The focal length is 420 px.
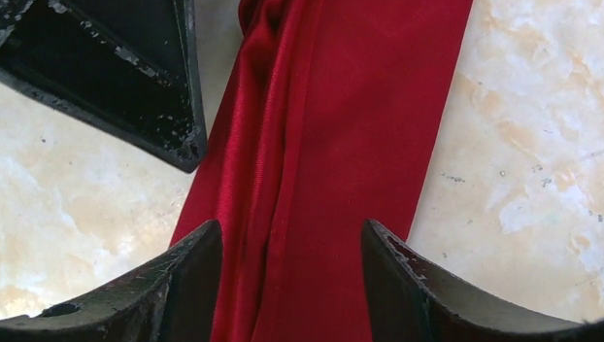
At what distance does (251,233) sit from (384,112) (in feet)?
0.241

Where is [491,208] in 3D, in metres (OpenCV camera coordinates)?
(0.083, 0.016, 0.182)

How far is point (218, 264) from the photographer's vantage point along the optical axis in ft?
0.443

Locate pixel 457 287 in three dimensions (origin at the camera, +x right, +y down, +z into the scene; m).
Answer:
(0.033, 0.025, 0.089)

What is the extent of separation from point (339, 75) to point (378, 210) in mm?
58

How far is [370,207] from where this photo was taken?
0.176 m

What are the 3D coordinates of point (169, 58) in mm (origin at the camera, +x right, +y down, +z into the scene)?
(-44, -37, 138)

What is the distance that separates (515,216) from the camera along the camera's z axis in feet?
0.597

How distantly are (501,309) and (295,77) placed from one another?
0.388 feet

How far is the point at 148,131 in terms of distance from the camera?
5.69 inches

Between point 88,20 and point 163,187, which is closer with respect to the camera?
point 88,20

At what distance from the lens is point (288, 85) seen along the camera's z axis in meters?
0.167

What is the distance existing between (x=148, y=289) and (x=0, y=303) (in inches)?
6.09

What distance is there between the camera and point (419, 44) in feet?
0.567

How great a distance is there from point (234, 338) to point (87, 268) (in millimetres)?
77

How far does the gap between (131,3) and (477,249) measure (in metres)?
0.163

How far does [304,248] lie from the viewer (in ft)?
0.569

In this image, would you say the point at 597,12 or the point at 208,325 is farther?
the point at 597,12

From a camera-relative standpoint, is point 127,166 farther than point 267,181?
Yes

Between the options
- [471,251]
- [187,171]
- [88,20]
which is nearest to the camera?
[88,20]

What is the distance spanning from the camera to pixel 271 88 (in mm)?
163

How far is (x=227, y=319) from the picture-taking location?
0.563ft

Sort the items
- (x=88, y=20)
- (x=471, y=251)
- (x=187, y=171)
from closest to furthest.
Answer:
1. (x=88, y=20)
2. (x=187, y=171)
3. (x=471, y=251)
